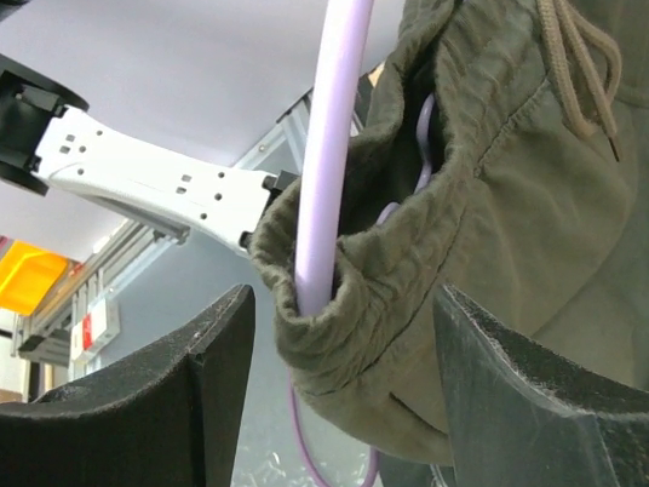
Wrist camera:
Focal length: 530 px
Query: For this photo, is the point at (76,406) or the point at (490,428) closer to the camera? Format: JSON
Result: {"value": "point at (76,406)"}
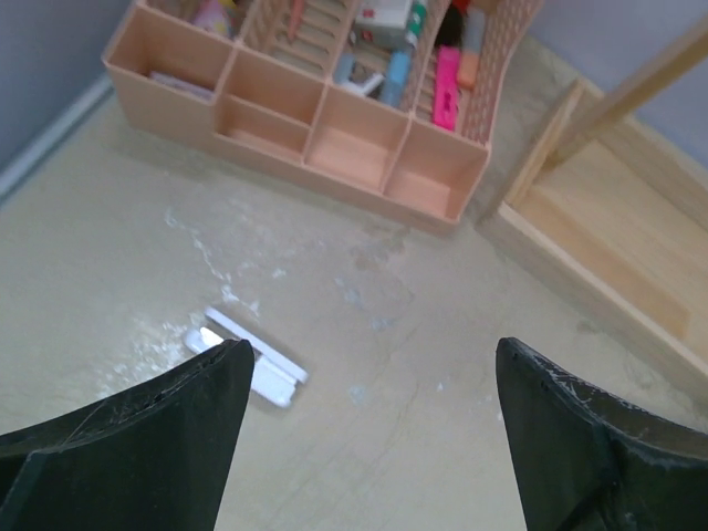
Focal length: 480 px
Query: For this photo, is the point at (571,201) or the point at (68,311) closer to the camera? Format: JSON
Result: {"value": "point at (68,311)"}
